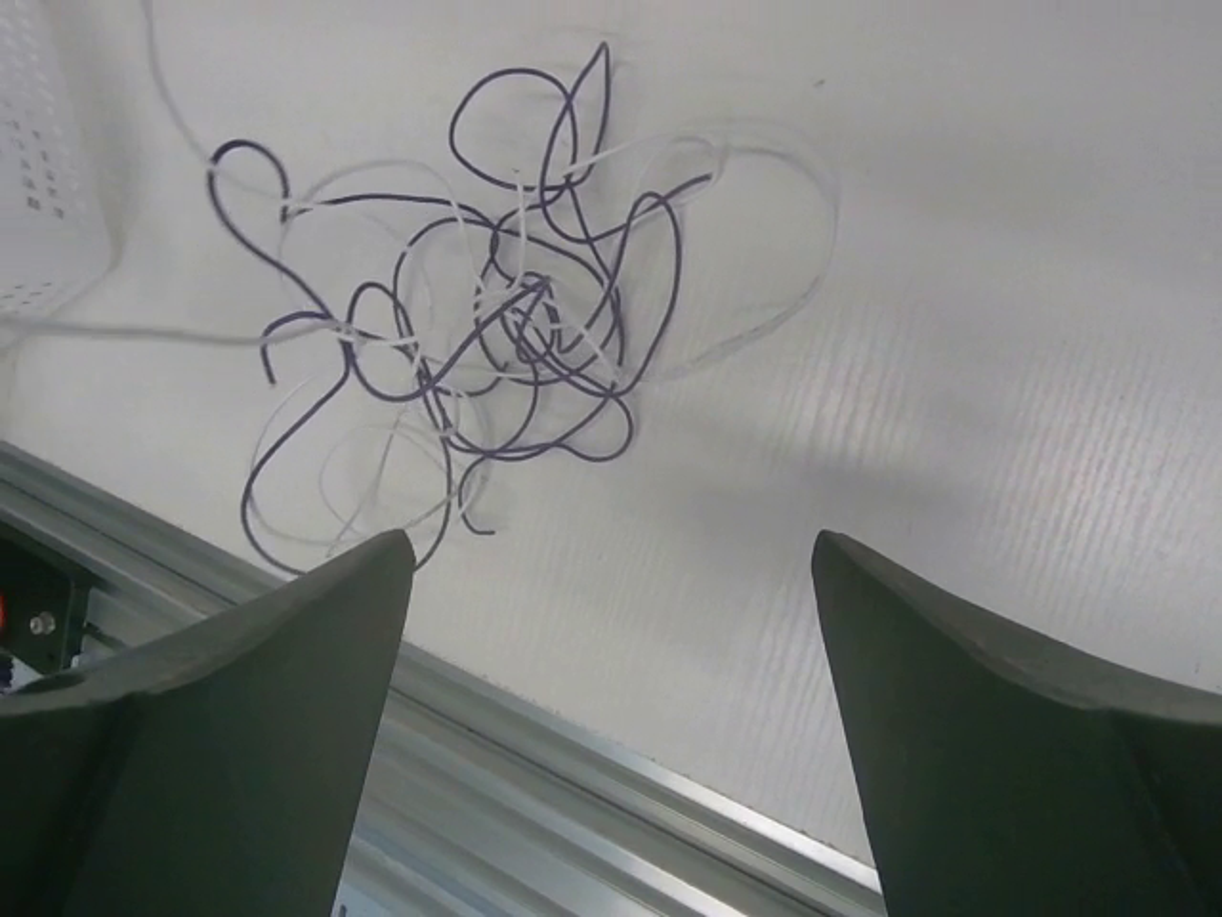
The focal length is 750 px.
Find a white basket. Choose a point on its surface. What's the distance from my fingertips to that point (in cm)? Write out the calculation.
Where the fingertips would meet: pixel (606, 556), depth: about 14.9 cm
White basket: pixel (52, 234), depth: about 35.5 cm
Forward = object depth - fingertip depth = 35.5 - 14.9 = 20.6 cm
Right of the fingertips: about -26.8 cm
Down from the fingertips: about -13.0 cm
Distance = sqrt(forward^2 + right^2 + down^2) = sqrt(20.6^2 + (-26.8)^2 + (-13.0)^2) = 36.2 cm
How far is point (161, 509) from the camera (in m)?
0.40
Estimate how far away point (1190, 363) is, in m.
0.22
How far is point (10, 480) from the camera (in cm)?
45.3
